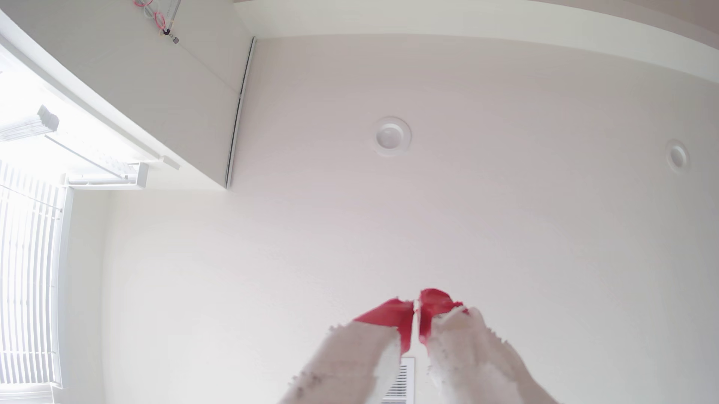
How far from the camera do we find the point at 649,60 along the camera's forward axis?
1.29 metres

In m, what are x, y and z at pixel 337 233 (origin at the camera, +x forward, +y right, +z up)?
(1.371, -0.118, -0.066)

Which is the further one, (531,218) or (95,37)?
(531,218)

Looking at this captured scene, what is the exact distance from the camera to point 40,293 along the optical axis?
1.40 m

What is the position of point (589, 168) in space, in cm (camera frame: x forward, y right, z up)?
(128.4, 65.1, 13.4)

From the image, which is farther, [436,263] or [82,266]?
[82,266]

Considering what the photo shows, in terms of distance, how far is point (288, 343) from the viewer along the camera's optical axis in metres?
1.36

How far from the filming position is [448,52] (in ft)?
4.59

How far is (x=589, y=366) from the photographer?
3.933 ft

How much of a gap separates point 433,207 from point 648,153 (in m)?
0.75

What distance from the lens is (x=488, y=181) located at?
4.336 ft

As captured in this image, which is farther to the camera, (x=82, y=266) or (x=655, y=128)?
(x=82, y=266)

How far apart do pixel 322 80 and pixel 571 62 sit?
835 mm

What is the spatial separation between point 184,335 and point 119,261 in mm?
425

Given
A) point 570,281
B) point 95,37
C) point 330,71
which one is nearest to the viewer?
point 95,37

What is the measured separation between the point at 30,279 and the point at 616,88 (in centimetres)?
234.6

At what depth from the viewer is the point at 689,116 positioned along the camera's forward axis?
4.120 feet

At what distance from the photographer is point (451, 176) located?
1.34m

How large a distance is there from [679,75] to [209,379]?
202.9 cm

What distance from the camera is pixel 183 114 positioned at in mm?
1006

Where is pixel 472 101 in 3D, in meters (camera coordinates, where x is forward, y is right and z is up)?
(1.365, 0.290, 0.338)

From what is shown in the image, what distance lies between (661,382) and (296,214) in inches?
53.05

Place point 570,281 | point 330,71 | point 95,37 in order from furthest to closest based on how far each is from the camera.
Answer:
point 330,71 > point 570,281 > point 95,37
